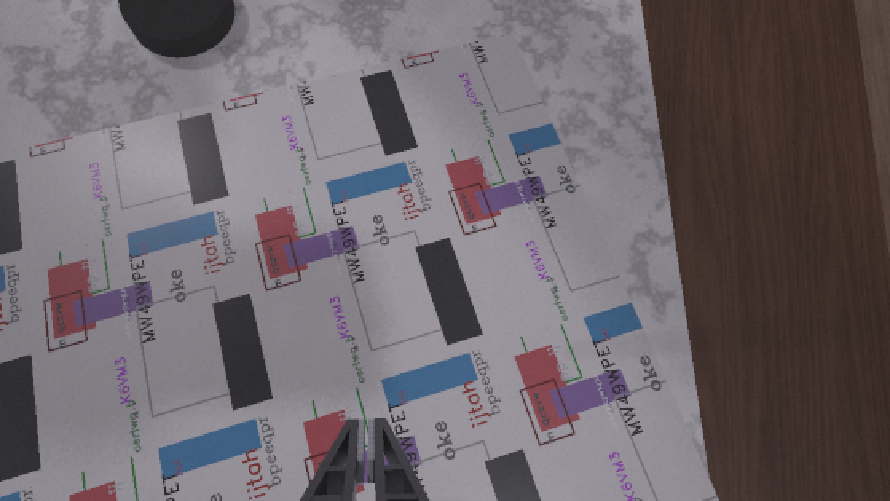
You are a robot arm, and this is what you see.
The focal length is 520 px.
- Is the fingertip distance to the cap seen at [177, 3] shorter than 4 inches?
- Nope
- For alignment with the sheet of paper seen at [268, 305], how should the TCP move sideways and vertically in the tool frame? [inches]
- Left by 1.5 inches; up by 0.9 inches
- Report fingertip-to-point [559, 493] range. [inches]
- 3.4 inches
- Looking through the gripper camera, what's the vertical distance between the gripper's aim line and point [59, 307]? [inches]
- Up by 0.9 inches
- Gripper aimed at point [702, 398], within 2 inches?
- Nope
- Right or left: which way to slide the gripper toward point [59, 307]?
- Left
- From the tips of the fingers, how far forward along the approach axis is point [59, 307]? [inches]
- 2.3 inches
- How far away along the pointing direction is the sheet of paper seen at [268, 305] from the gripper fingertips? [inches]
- 2.3 inches
